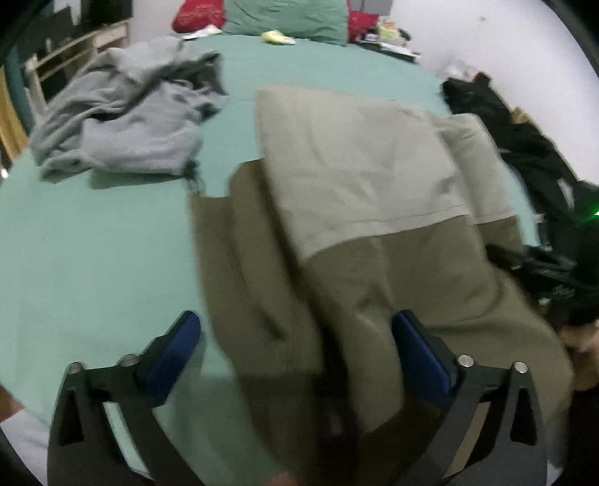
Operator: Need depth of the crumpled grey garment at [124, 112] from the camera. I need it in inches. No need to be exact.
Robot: Approximately 7 inches
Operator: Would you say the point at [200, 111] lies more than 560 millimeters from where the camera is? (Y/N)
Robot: N
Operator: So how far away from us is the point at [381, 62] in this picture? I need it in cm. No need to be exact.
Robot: Approximately 65 centimeters
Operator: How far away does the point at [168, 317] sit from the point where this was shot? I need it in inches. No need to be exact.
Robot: Approximately 5 inches
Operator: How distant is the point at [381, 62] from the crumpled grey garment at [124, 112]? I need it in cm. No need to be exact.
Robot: Approximately 92 centimeters
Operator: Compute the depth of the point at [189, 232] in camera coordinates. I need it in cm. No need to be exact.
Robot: Approximately 17 centimeters
